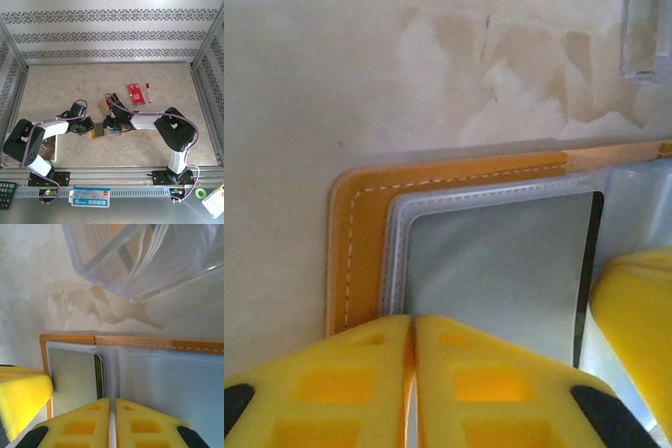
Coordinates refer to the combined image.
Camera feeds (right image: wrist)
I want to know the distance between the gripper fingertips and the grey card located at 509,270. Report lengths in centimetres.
3.1 centimetres
